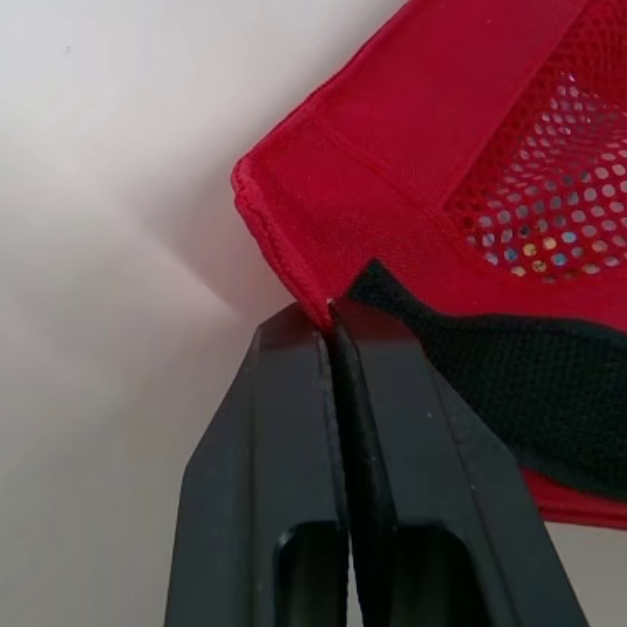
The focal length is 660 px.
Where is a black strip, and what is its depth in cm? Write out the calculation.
Pixel: (592, 408)
Opposite edges: (547, 472), (595, 326)
Size in the image = sqrt((595 - 547)^2 + (472 - 326)^2) = 154 px
Real size ≈ 2.4 cm
Distance from the camera = focal length * real size / size in the image = 660 * 2.4 / 154 = 10.3 cm
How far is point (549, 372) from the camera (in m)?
0.101
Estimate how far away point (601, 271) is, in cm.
12.3
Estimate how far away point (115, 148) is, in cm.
11.8
